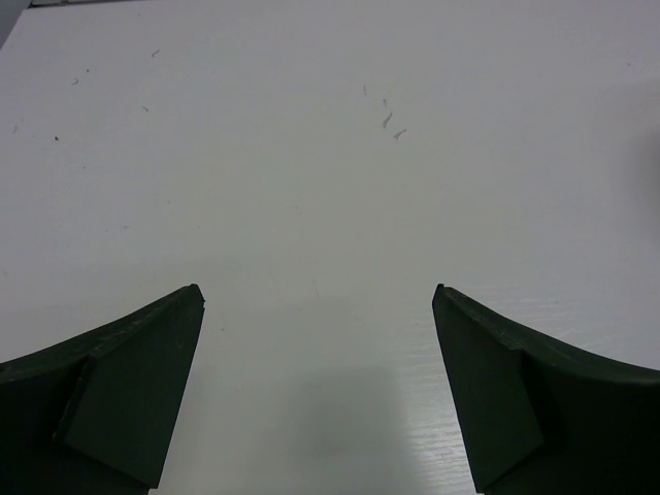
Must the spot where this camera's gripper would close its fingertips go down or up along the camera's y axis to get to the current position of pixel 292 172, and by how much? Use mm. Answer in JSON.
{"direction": "up", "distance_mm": 72}

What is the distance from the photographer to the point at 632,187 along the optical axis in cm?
27.2

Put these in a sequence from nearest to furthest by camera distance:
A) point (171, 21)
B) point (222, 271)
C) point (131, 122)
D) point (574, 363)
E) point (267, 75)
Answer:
point (574, 363), point (222, 271), point (131, 122), point (267, 75), point (171, 21)

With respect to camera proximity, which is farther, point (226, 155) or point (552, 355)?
point (226, 155)

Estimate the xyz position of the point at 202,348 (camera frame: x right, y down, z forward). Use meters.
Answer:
(-0.073, 0.055, 0.223)

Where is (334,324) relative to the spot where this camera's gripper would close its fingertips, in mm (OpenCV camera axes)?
(7, 24, 79)

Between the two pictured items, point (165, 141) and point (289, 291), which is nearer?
point (289, 291)

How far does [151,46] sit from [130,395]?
15.15 inches

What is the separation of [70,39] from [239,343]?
373 millimetres

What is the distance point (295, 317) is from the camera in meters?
0.231

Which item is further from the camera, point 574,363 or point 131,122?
point 131,122

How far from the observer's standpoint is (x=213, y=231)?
0.265 m

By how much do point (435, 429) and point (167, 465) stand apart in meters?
0.131

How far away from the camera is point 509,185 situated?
10.88 inches

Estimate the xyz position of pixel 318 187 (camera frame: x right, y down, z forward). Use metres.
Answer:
(-0.011, -0.042, 0.282)

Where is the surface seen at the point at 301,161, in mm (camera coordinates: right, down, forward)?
(-24, -63, 295)

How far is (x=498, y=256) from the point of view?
247 mm

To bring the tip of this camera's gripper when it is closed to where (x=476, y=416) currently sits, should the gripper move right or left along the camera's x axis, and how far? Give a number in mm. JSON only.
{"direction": "right", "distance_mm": 45}

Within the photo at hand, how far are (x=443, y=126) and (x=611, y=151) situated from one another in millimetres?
120

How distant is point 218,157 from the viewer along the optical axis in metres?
0.301

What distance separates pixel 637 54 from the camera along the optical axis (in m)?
0.349

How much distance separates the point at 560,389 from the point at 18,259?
0.310 metres

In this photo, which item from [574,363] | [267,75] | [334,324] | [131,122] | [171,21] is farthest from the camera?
[171,21]

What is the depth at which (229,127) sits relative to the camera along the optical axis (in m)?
0.318

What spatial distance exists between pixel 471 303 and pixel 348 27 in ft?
1.150

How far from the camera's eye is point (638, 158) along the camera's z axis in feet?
0.936

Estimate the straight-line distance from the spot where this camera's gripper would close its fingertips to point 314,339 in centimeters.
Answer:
8.1
